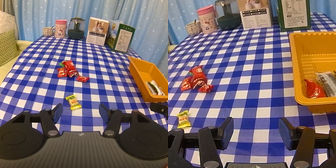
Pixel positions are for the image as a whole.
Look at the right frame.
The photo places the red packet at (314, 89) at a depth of 10.8 inches.
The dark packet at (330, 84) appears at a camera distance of 11.5 inches.
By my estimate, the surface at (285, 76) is 14.8 inches from the camera.
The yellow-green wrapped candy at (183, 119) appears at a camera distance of 12.3 inches.
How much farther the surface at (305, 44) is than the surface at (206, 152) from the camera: 13.7 inches.
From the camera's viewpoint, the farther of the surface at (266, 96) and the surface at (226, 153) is the surface at (266, 96).
